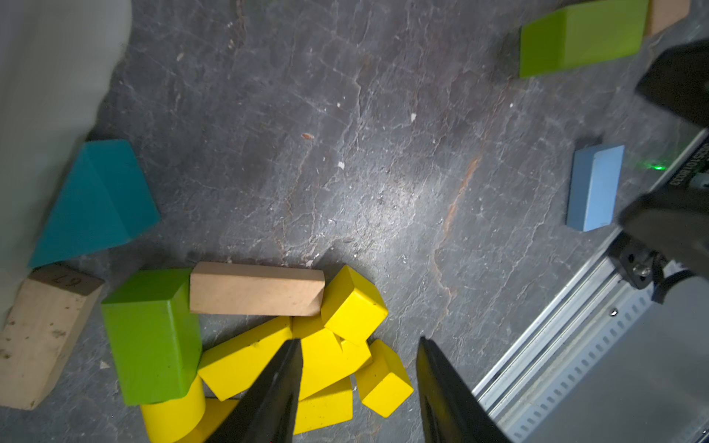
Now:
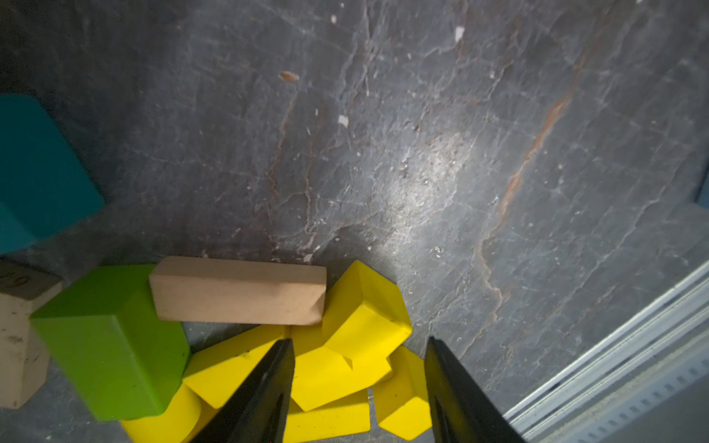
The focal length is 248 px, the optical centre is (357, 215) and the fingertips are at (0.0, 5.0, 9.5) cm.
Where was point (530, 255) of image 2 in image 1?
[467, 261]
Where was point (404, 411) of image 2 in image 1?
[381, 386]
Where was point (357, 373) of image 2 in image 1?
[344, 357]
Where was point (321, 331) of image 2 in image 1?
[320, 319]
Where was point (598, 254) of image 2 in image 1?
[512, 261]
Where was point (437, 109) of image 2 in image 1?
[401, 160]
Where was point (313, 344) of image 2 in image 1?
[313, 329]
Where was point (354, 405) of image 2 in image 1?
[340, 392]
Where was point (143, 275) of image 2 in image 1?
[185, 274]
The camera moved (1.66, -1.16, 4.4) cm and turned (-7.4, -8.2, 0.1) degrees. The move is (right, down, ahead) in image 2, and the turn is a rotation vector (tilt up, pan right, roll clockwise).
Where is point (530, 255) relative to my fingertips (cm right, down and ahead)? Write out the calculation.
Same point in image 1: (467, 261)
Lens distortion: small
With the camera's turn undone = (467, 261) rotated by (7.4, 8.2, -0.1) degrees = (511, 230)
Disparity in y = 230 - 255 = -25 px
Pixels from centre = 230 - 215 = 15 px
Depth = (focal length · move down - pixels from centre · move ahead) / disparity = (248 · (-1.16) - 15 · 4.4) / (-25) = (-287.68 - 66) / (-25) = -353.68 / (-25) = 14.1 cm
Right of the camera = (x - centre x) · depth / focal length = (530 - 357) · 14.1 / 248 = 9.8 cm
Down from the camera = (y - centre y) · depth / focal length = (255 - 215) · 14.1 / 248 = 2.3 cm
From the fingertips = (right, down, depth) - fingertips = (9.8, 2.3, 14.1) - (0.0, 5.0, 9.5) = (9.8, -2.7, 4.6) cm
Between the fingers? no
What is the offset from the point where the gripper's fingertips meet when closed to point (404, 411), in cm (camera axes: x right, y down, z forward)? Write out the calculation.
Same point in image 1: (381, 386)
Lens distortion: small
With the camera's turn undone = (381, 386) rotated by (7.4, 8.2, -0.1) degrees = (415, 346)
Disparity in y = 346 - 411 = -65 px
Pixels from centre = 346 - 215 = 131 px
Depth = (focal length · move down - pixels from centre · move ahead) / disparity = (248 · (-1.16) - 131 · 4.4) / (-65) = (-287.68 - 576.4) / (-65) = -864.08 / (-65) = 13.3 cm
Right of the camera ≈ 2.5 cm
Down from the camera ≈ 9.9 cm
From the fingertips = (right, down, depth) - fingertips = (2.5, 9.9, 13.3) - (0.0, 5.0, 9.5) = (2.5, 4.9, 3.8) cm
Between the fingers? no
